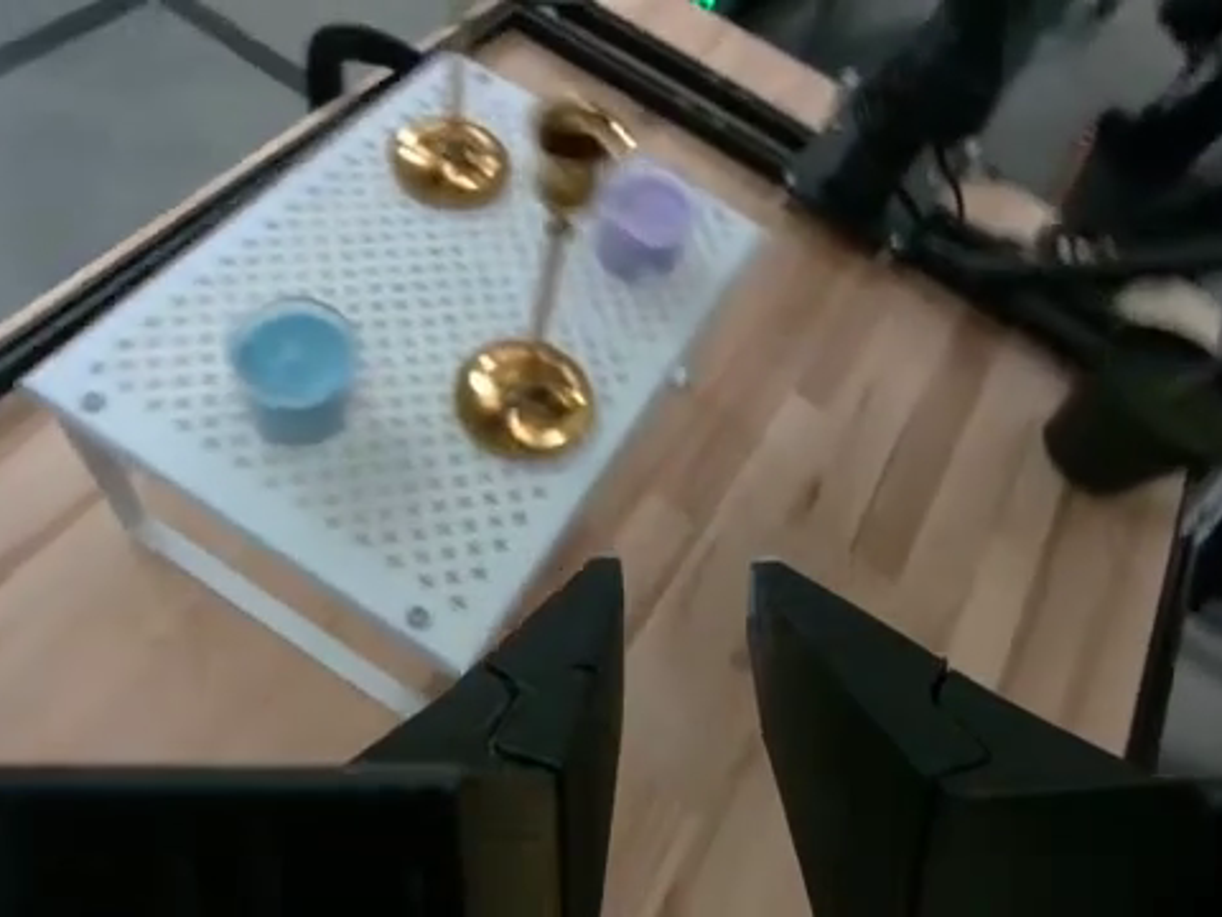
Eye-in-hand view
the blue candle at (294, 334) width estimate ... 4.8 cm
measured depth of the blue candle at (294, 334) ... 35.1 cm
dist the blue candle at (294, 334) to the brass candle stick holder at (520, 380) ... 10.4 cm
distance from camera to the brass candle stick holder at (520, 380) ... 39.7 cm
